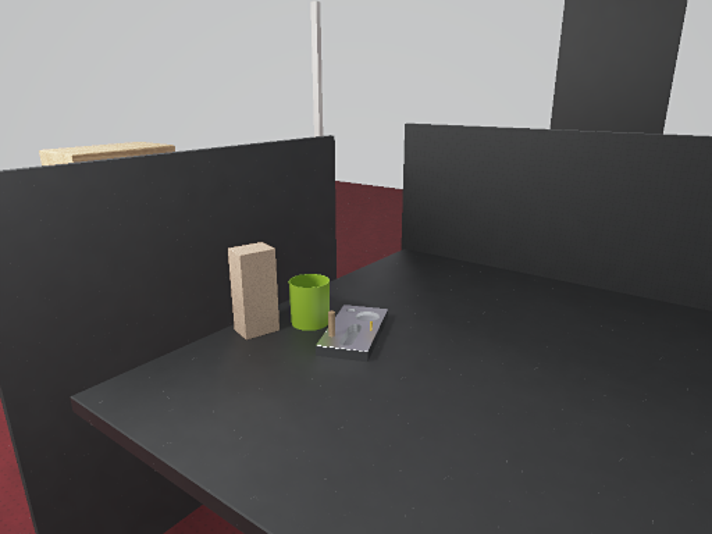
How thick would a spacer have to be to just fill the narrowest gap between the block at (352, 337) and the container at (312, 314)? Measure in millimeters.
16mm.
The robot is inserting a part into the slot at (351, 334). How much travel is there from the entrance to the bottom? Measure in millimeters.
17mm.
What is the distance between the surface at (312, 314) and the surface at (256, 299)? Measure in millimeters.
114mm.
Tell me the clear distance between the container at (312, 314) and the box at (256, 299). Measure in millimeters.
29mm.
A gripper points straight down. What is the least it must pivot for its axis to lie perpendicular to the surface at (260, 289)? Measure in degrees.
90 deg.
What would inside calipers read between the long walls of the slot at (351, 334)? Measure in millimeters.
26mm.
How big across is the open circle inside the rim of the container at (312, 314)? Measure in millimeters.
78mm.
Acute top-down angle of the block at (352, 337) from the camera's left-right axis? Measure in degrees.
76 deg.
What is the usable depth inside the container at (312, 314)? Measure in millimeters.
89mm.
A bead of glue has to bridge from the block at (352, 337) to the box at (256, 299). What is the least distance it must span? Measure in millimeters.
103mm.
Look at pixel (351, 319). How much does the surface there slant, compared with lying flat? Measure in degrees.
5 deg.
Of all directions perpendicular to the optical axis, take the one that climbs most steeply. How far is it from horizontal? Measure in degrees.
71 deg.
